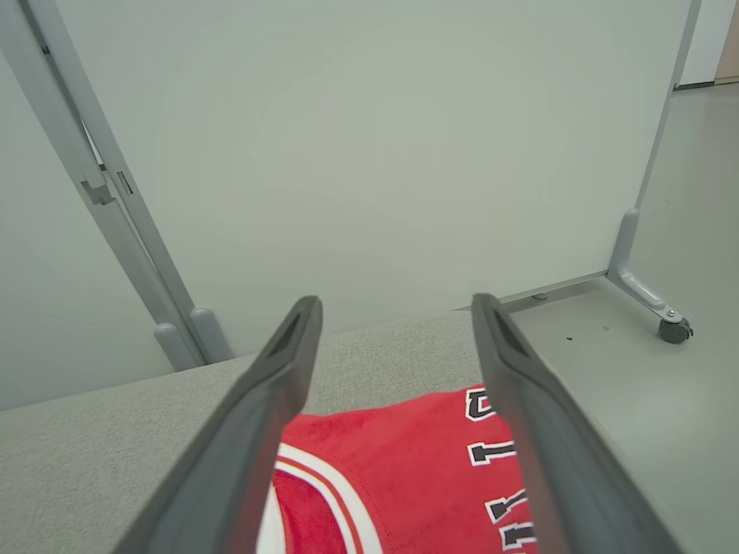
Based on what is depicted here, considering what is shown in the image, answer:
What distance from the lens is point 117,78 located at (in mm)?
476

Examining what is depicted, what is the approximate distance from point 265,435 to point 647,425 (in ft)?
2.59

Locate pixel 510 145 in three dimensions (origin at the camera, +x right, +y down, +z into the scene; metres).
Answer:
(0.245, -0.230, 0.647)

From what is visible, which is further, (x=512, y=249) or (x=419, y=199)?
(x=512, y=249)

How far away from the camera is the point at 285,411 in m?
0.08

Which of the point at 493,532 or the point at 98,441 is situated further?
the point at 98,441

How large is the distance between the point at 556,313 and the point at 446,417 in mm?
766

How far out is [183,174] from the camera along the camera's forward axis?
0.56 m

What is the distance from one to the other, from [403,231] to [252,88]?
331mm

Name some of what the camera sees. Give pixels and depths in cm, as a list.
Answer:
- pale partition (382, 155): 60.5 cm

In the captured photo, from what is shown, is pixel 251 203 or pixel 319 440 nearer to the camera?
pixel 319 440

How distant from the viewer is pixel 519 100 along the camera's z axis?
0.61m

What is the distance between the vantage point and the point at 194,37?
0.47 meters

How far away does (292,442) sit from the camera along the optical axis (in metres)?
0.24

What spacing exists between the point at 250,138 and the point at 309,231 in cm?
17.2

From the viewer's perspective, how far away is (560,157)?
68.5 cm

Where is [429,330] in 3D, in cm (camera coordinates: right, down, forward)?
(6.6, 5.9, 41.7)

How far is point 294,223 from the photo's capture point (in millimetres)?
633
